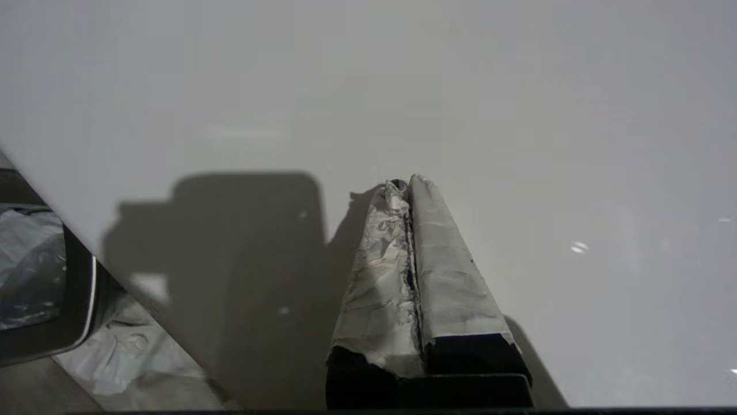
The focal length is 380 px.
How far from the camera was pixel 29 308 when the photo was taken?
0.385 meters
